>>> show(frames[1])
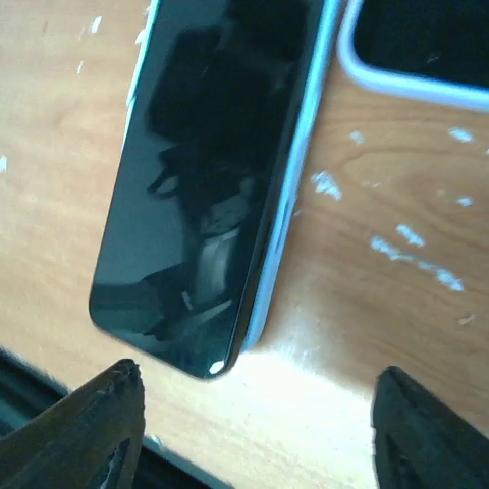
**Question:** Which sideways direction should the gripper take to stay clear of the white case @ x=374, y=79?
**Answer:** Left.

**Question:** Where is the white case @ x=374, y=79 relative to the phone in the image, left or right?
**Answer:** Right.

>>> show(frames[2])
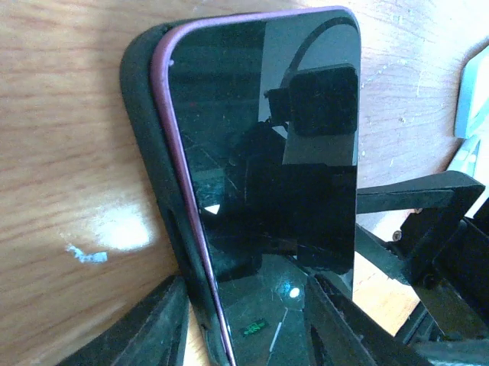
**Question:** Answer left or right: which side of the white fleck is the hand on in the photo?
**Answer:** Right.

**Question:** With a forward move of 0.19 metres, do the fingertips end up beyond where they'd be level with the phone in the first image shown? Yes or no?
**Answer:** Yes.

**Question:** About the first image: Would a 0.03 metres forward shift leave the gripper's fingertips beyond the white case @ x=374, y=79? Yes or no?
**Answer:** No.

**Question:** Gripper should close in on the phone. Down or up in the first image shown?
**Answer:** Up.

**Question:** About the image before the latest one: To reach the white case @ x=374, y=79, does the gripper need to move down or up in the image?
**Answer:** Up.

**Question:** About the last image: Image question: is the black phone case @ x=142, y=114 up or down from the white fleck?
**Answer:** Up.

